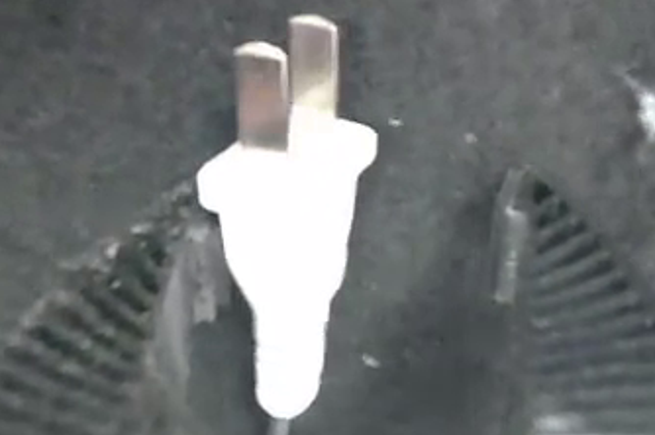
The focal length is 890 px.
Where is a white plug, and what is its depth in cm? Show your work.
Location: (281, 189)
Edges: (198, 193), (350, 230)
Apparent size = √((350 − 198)² + (230 − 193)²) = 156 px
True size ≈ 2.0 cm
Distance = focal length × true size ÷ apparent size = 890 × 2.0 ÷ 156 = 11.4 cm
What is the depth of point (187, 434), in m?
0.129
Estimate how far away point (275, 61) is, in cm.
11.0
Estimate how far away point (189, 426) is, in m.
0.128
